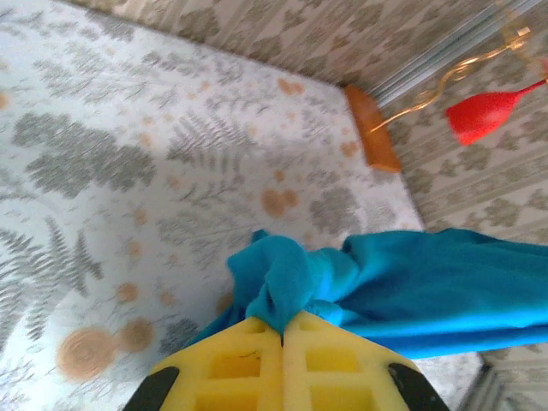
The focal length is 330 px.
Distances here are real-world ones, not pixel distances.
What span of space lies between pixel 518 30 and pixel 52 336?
0.942 meters

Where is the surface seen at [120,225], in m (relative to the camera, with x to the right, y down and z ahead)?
(-0.155, 0.019, 0.328)

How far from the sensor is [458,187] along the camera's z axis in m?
0.800

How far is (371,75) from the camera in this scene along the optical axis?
810 mm

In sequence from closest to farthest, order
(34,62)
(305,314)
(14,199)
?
(305,314), (14,199), (34,62)

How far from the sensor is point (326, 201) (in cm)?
58.0

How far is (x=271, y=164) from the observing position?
1.702 feet

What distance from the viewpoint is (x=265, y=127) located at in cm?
54.4

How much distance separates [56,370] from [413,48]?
33.55 inches

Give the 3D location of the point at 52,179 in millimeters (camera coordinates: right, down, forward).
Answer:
(-206, -24, 303)

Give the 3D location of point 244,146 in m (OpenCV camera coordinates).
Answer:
(-0.048, -0.087, 0.493)

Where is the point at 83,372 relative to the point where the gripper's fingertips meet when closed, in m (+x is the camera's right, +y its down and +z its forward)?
(-0.157, 0.099, 0.171)

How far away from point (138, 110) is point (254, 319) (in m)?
0.376

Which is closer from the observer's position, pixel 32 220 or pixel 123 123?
pixel 32 220

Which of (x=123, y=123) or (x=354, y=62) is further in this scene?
(x=354, y=62)

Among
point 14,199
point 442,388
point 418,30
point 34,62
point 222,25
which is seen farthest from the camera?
point 418,30

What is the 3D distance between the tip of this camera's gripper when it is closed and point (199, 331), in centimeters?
27.6

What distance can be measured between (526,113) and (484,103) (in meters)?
0.184

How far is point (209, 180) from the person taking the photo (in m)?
0.425

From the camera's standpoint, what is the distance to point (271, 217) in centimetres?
47.4

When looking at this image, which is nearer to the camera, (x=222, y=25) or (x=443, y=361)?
(x=222, y=25)

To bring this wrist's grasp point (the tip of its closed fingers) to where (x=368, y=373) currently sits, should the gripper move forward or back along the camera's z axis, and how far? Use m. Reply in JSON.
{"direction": "back", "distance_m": 0.034}

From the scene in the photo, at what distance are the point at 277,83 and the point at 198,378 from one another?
0.616 metres

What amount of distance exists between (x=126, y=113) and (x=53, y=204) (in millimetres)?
138

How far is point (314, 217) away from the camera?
1.772 feet

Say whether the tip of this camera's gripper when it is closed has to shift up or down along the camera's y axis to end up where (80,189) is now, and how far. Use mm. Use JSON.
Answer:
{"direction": "up", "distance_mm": 50}

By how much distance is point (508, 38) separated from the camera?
0.709 metres
